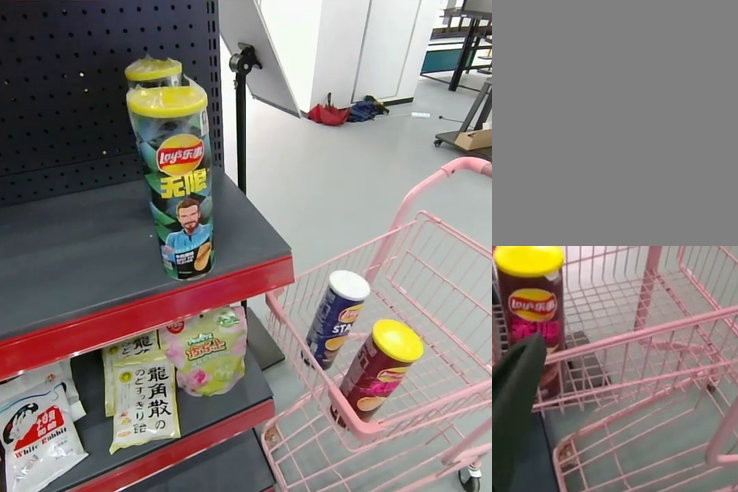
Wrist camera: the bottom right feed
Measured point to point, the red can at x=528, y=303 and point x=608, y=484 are 0.693 m apart.
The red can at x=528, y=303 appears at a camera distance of 0.378 m.
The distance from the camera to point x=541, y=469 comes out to 0.958 m.
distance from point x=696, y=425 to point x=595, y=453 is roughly 0.321 m
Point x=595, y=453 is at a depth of 1.034 m.
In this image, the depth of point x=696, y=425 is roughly 1.083 m.
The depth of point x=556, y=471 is 0.952 m.
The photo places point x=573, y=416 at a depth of 1.126 m.
